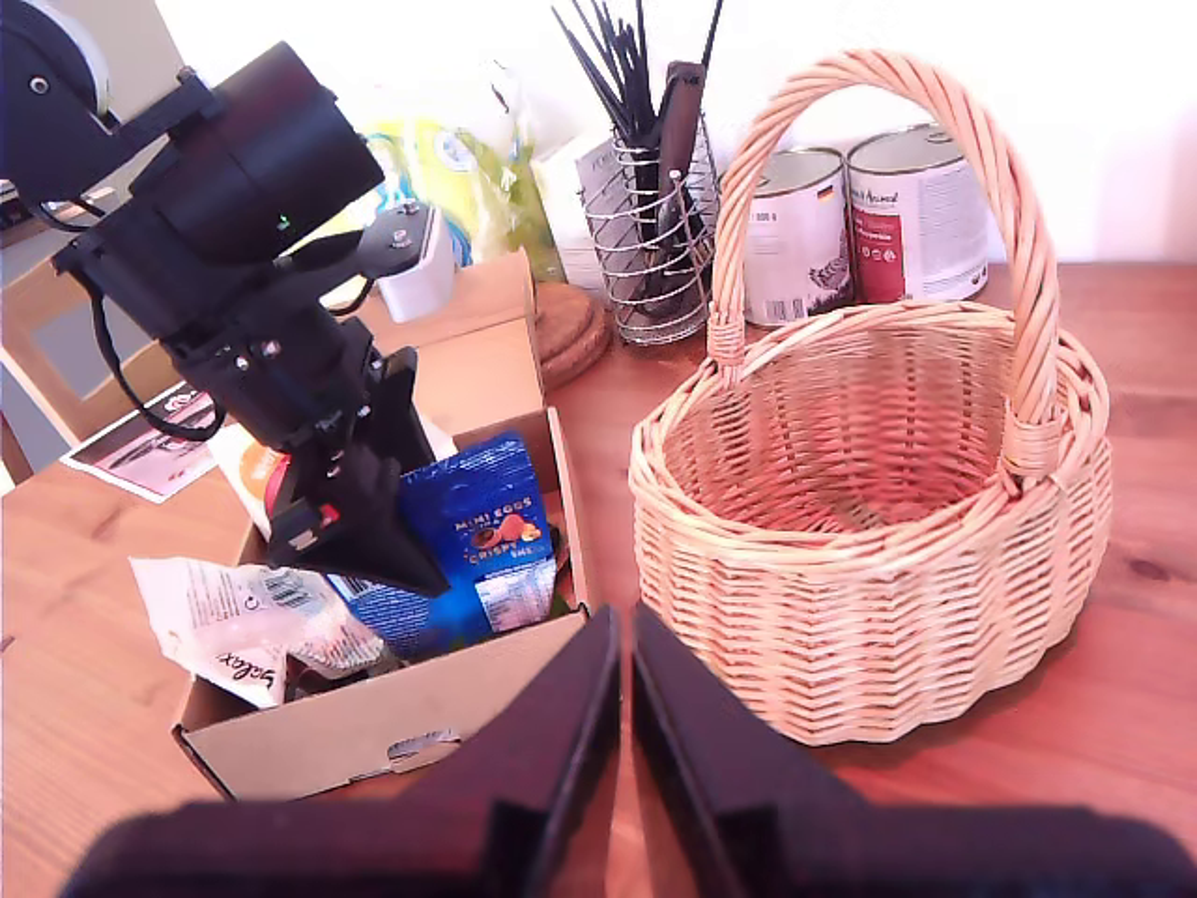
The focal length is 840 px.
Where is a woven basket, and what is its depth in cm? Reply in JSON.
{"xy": [879, 543], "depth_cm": 29.9}
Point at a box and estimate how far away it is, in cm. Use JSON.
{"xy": [339, 739], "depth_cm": 40.1}
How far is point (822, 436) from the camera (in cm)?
47.4
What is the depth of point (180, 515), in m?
0.69
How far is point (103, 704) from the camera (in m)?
0.52
